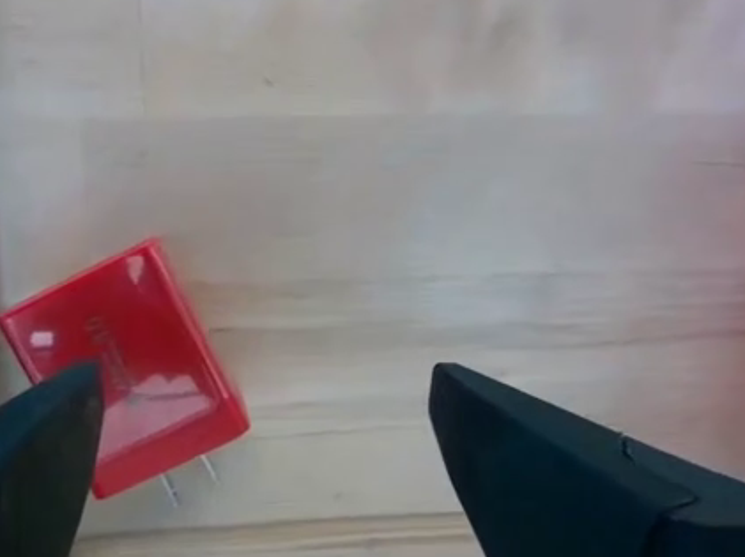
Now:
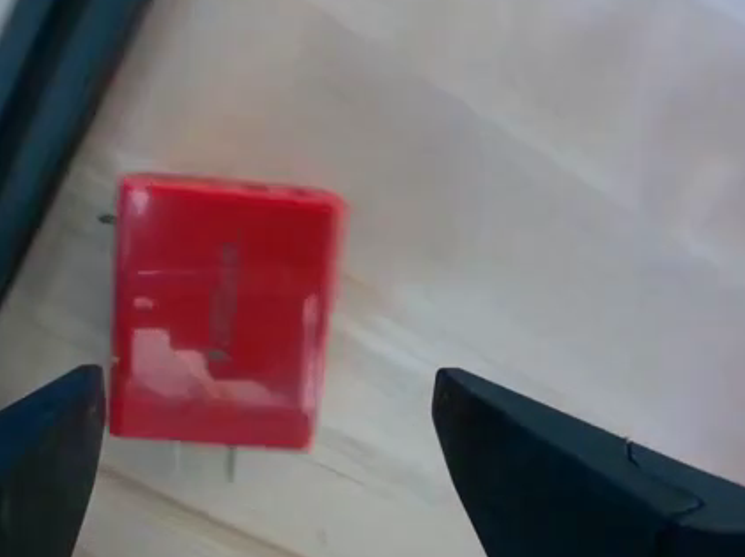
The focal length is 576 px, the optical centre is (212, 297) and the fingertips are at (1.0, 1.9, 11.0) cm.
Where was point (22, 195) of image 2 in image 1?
out of view
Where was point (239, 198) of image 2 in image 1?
[78, 282]
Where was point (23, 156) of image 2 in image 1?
out of view
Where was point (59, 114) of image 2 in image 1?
out of view
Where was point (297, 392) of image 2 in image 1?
[211, 389]
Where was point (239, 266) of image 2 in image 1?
[108, 325]
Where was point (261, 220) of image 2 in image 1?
[102, 286]
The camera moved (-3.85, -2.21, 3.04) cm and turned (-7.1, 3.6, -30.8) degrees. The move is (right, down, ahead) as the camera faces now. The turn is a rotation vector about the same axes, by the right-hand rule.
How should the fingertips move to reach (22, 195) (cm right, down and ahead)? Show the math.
Same point in image 1: out of view, so can't triangulate
Estimated depth ≈ 13.1 cm
Right of the camera = (x − centre x) × depth ÷ focal length = (22 − 212) × 13.1 ÷ 576 = -4.3 cm
Down from the camera = (y − centre y) × depth ÷ focal length = (195 − 297) × 13.1 ÷ 576 = -2.3 cm
From the fingertips = (right, down, depth) − fingertips = (-4.3, -2.3, 13.1) − (1.0, 1.9, 11.0) = (-5.3, -4.2, 2.1) cm
Would the fingertips close on that exact spot? no
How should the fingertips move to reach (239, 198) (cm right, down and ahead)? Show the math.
Same point in image 1: (78, 282)
Lens distortion: small
Corrected for the turn = (78, 282) rotated by (7.1, -3.6, 30.8) degrees = (85, 134)
Parallax in x = 85 − 239 = -154 px
Pixels from centre = 85 − 212 = -127 px
Depth = (focal length × move right − pixels from centre × move ahead) ÷ parallax = (576 × (-3.85) − (-127) × 3.04) ÷ (-154) = (-2217.6 − (-386.08)) ÷ (-154) = -1831.52 ÷ (-154) = 11.9 cm
Right of the camera = (x − centre x) × depth ÷ focal length = (239 − 212) × 11.9 ÷ 576 = 0.6 cm
Down from the camera = (y − centre y) × depth ÷ focal length = (198 − 297) × 11.9 ÷ 576 = -2.0 cm
From the fingertips = (right, down, depth) − fingertips = (0.6, -2.0, 11.9) − (1.0, 1.9, 11.0) = (-0.4, -3.9, 0.9) cm
Would the fingertips close on that exact spot? no
